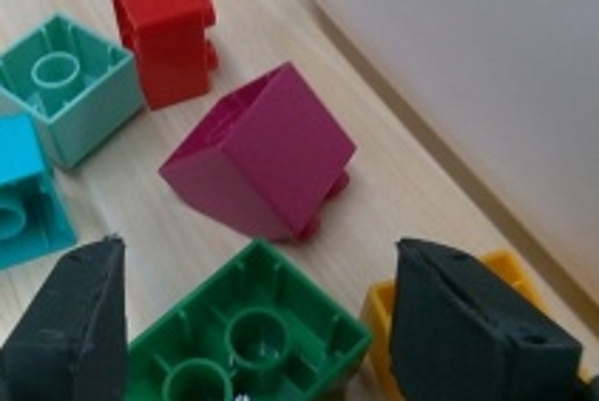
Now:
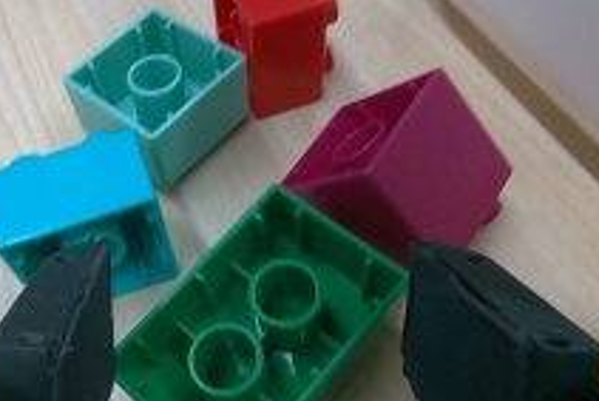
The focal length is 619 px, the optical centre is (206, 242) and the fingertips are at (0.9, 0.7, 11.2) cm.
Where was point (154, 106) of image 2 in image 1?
[54, 96]
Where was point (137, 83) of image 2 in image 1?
[40, 77]
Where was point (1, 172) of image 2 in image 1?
out of view
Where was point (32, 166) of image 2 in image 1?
out of view
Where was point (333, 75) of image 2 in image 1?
[219, 71]
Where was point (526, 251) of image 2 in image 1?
[373, 218]
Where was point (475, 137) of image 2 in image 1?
[322, 119]
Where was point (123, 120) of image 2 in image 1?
[25, 108]
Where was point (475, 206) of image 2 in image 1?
[324, 177]
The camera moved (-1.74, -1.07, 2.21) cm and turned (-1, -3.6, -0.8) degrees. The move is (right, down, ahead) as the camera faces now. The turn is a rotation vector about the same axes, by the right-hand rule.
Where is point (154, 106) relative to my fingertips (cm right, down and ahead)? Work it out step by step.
In image 1: (54, 96)
Lens distortion: small
Corrected for the turn = (54, 96) rotated by (1, 3.6, 0.8) degrees = (96, 85)
Parallax in x = 96 - 154 = -58 px
Pixels from centre = 96 - 206 = -110 px
Depth = (focal length * move right - pixels from centre * move ahead) / parallax = (619 * (-1.74) - (-110) * 2.21) / (-58) = (-1077.06 - (-243.1)) / (-58) = -833.96 / (-58) = 14.4 cm
Right of the camera = (x - centre x) * depth / focal length = (154 - 206) * 14.4 / 619 = -1.2 cm
Down from the camera = (y - centre y) * depth / focal length = (106 - 242) * 14.4 / 619 = -3.2 cm
From the fingertips = (right, down, depth) - fingertips = (-1.2, -3.2, 14.4) - (0.9, 0.7, 11.2) = (-2.1, -3.9, 3.2) cm
Is that point where the fingertips would close? no
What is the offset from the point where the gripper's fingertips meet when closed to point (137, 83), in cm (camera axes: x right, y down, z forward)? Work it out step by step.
In image 1: (40, 77)
Lens distortion: small
Corrected for the turn = (40, 77) rotated by (1, 3.6, 0.8) degrees = (83, 66)
Parallax in x = 83 - 137 = -54 px
Pixels from centre = 83 - 206 = -123 px
Depth = (focal length * move right - pixels from centre * move ahead) / parallax = (619 * (-1.74) - (-123) * 2.21) / (-54) = (-1077.06 - (-271.83)) / (-54) = -805.23 / (-54) = 14.9 cm
Right of the camera = (x - centre x) * depth / focal length = (137 - 206) * 14.9 / 619 = -1.7 cm
Down from the camera = (y - centre y) * depth / focal length = (83 - 242) * 14.9 / 619 = -3.8 cm
From the fingertips = (right, down, depth) - fingertips = (-1.7, -3.8, 14.9) - (0.9, 0.7, 11.2) = (-2.6, -4.5, 3.7) cm
Is that point where the fingertips would close? no
